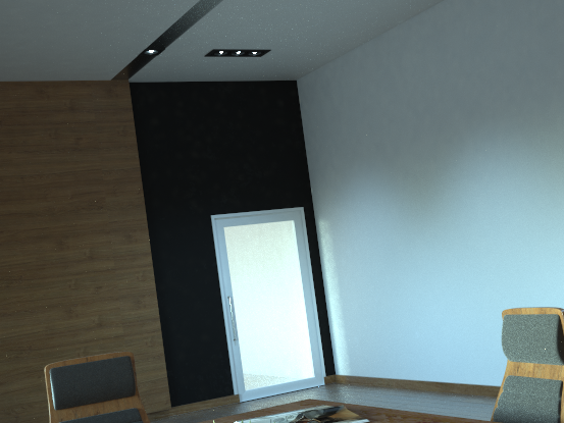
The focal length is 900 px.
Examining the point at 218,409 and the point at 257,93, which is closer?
the point at 218,409

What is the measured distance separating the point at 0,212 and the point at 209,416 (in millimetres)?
2987

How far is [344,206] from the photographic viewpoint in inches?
408

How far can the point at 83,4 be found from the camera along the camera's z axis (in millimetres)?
7369

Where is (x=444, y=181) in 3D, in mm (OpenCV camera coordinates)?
(1563, -285, 8652)

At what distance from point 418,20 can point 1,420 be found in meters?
5.68

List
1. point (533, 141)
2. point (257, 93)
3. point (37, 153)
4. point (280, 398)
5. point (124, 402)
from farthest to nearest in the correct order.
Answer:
point (257, 93)
point (280, 398)
point (37, 153)
point (533, 141)
point (124, 402)

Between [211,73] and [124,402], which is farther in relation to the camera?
[211,73]

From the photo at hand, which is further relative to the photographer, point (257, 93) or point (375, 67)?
point (257, 93)

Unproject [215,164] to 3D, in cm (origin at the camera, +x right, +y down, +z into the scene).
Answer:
(-76, -54, 1051)

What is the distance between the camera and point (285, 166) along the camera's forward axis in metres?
10.9

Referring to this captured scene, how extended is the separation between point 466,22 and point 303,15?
1.49 meters

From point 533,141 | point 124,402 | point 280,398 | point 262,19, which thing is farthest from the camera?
point 280,398

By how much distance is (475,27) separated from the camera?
8.07 meters

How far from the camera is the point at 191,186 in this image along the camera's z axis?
10344 mm

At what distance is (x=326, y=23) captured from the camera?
28.8 ft

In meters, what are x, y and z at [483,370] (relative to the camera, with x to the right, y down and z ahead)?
(1.89, 1.49, 8.33)

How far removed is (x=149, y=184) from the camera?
10.1 m

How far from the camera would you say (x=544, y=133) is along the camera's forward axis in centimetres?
739

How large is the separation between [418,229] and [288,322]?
236cm

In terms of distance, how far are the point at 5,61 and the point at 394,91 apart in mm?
3786

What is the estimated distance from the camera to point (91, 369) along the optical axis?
4048 millimetres

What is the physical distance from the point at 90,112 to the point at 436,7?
382 cm
